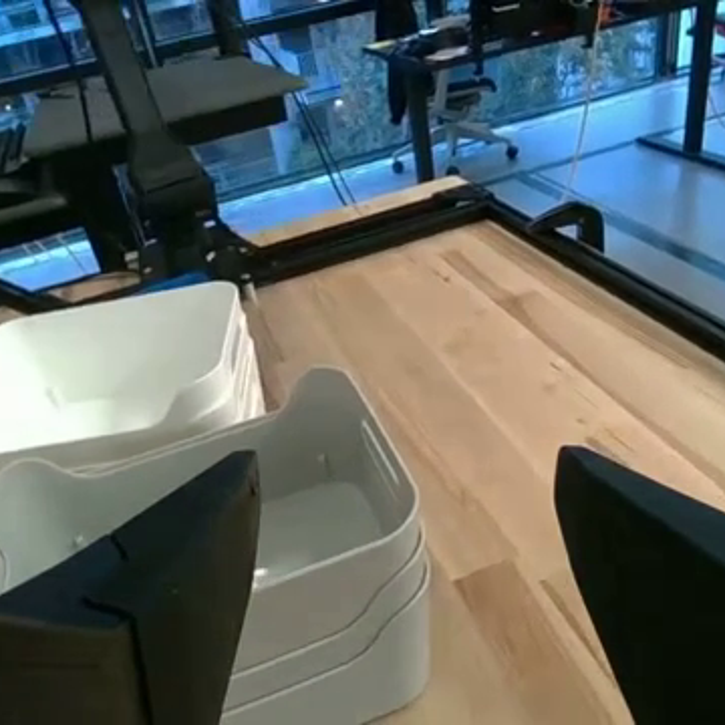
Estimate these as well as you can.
### fingertips to the white basket seen at (87,383), forward component along the gripper's axis only?
354 millimetres.

### The white basket seen at (87,383), relative to the gripper: left side or right side?
Left.

